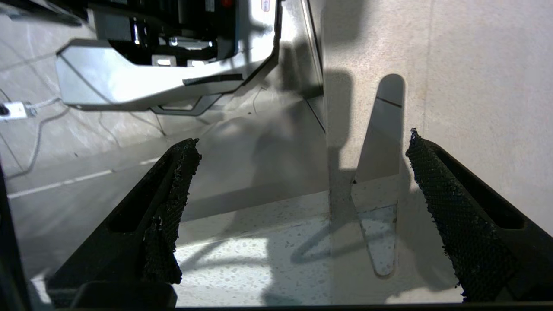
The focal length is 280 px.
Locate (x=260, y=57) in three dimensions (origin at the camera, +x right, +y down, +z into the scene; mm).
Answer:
(-41, -256, 711)

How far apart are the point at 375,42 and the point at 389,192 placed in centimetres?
9.4

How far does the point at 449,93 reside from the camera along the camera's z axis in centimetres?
15.8

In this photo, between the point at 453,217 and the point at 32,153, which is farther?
the point at 32,153

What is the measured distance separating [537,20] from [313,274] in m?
0.21

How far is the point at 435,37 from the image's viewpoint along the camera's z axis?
149 mm

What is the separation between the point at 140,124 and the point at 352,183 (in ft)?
3.17

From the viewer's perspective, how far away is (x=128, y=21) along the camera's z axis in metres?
0.75

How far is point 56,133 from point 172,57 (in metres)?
0.59

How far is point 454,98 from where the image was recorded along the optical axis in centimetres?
15.8

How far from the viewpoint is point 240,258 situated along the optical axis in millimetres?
209

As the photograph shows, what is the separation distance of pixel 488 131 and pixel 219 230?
0.19m

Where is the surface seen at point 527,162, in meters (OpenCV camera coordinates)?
(0.152, 0.003, 0.167)

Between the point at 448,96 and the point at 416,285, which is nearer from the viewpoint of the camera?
the point at 448,96

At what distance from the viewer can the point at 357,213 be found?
190 mm

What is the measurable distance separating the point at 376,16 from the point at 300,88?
0.83 metres

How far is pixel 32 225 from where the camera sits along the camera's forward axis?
0.43 metres

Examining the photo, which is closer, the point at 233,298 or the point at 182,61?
the point at 233,298

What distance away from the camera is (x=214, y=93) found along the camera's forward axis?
743 millimetres

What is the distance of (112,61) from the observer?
699 millimetres

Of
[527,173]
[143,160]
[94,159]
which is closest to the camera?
[527,173]

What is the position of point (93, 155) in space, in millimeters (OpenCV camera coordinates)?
(-653, -9, 986)

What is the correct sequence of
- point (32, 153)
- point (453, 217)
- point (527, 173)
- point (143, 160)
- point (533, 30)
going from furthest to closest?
point (32, 153), point (143, 160), point (527, 173), point (533, 30), point (453, 217)
